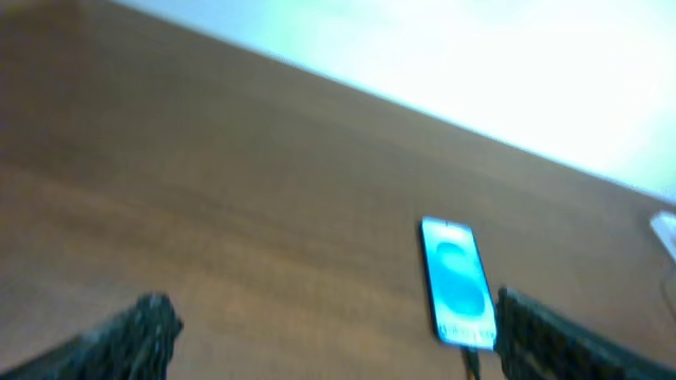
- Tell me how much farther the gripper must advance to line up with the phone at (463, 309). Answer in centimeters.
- About 20.0 centimeters.
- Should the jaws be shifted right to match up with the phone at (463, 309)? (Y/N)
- Y.
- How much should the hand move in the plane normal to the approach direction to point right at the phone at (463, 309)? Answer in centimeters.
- Right: 13.2 centimeters, down: 20.1 centimeters.
